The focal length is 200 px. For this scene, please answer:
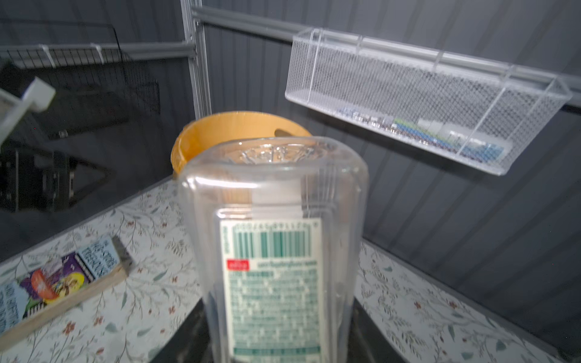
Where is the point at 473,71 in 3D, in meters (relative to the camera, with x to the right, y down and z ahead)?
(0.319, -0.164, 0.336)

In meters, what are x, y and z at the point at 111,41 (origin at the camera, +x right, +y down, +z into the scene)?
(-0.423, -0.317, 0.505)

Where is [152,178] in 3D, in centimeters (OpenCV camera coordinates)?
(-46.6, 0.4, 73.8)

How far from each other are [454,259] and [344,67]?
20.16 inches

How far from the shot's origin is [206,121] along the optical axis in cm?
42.3

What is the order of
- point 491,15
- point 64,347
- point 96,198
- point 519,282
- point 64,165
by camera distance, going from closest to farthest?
point 64,165 < point 491,15 < point 64,347 < point 519,282 < point 96,198

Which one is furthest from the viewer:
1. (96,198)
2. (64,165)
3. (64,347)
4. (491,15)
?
(96,198)

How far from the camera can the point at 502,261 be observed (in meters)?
0.447

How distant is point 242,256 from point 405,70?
1.297ft

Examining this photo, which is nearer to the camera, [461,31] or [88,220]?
[461,31]

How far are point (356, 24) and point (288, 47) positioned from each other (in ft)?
0.554

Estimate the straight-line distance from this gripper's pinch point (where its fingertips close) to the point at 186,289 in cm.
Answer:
45.9

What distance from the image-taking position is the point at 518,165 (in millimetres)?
368

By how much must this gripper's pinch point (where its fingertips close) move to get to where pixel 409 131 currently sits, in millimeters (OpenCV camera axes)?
(220, -126, 254)

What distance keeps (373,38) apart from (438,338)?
607 mm

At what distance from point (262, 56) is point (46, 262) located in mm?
701

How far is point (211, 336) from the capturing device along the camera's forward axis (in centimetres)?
6.5

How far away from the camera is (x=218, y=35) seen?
0.620 m

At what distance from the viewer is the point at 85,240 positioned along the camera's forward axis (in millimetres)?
512

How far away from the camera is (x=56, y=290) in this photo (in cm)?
40.1

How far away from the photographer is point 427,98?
0.333 metres

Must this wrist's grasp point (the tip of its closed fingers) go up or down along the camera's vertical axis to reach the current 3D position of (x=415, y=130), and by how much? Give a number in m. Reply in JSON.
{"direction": "up", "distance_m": 0.128}

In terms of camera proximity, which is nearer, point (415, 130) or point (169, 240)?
point (415, 130)

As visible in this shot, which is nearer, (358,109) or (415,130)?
(415,130)

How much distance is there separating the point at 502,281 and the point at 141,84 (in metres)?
1.034

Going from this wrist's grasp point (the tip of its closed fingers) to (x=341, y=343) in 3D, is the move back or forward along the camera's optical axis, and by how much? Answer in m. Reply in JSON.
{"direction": "back", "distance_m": 0.030}

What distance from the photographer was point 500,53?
0.321 metres
